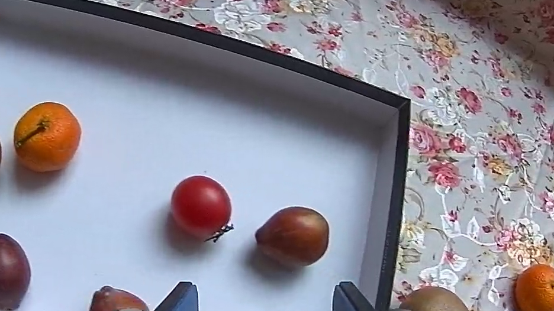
Gust hitting the black box at (x=397, y=182) on its outward-facing side: would it move left or right in the photo? left
For a person standing where the camera is and facing the same way, which hand, right or left, is farther from the dark plum? right
Suppose the tomato at (x=201, y=204) leans over sideways onto the brown-red fruit at (x=293, y=235). Which side of the tomato at (x=201, y=204) should be propped, left or right, camera's view? right
With only leftward moves allowed in the camera's view, which of the brown-red fruit at (x=293, y=235) or the tomato at (x=201, y=204) should be moved to close the gap between them? the brown-red fruit
If you stood in front of the camera looking at it, would the dark plum be on your right? yes
